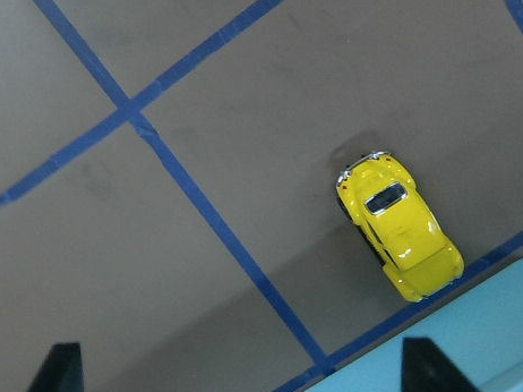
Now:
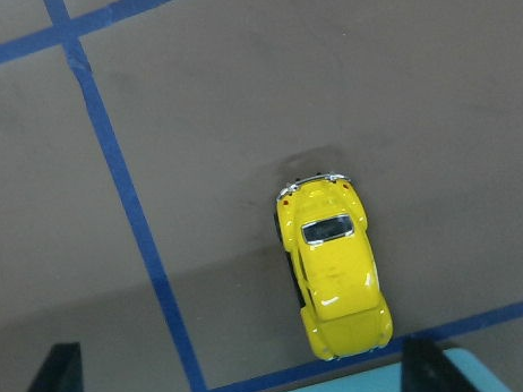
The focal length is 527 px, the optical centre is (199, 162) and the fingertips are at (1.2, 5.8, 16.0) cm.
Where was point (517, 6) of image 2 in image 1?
out of view
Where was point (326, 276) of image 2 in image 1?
[396, 235]
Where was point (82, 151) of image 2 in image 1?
[168, 198]
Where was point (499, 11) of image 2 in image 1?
out of view
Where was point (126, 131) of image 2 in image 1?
[199, 172]
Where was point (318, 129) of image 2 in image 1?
[351, 121]
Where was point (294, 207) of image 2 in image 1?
[353, 189]
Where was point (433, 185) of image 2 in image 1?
[457, 134]
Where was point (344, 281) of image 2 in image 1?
[412, 234]
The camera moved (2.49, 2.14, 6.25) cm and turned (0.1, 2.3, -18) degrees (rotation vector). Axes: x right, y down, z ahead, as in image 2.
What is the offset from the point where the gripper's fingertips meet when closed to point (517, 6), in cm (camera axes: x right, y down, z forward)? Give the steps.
Same point in image 1: out of view, so can't triangulate
Depth ≈ 27.3 cm
Right of the camera = (x - centre x) * depth / focal length = (517 - 199) * 27.3 / 527 = 16.5 cm
Down from the camera = (y - centre y) * depth / focal length = (6 - 162) * 27.3 / 527 = -8.1 cm
Offset = (right, down, depth) - fingertips = (16.5, -8.1, 27.3) - (1.2, 5.8, 16.0) = (15.3, -13.9, 11.3) cm
Would closing now pinch that exact spot? no
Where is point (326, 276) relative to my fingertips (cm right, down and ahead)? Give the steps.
Same point in image 1: (396, 235)
Lens distortion: small
With the camera's turn undone = (396, 235) rotated by (-0.1, -2.3, 18) degrees = (341, 288)
Shift in x = 341 - 326 = 15 px
Pixels from centre = 341 - 199 = 142 px
Depth = (focal length * move right - pixels from centre * move ahead) / shift = (527 * 2.49 - 142 * 6.25) / 15 = (1312.23 - 887.5) / 15 = 424.73 / 15 = 28.3 cm
Right of the camera = (x - centre x) * depth / focal length = (326 - 199) * 28.3 / 527 = 6.8 cm
Down from the camera = (y - centre y) * depth / focal length = (276 - 162) * 28.3 / 527 = 6.1 cm
Offset = (right, down, depth) - fingertips = (6.8, 6.1, 28.3) - (1.2, 5.8, 16.0) = (5.6, 0.3, 12.3) cm
Would closing now pinch that exact spot? no
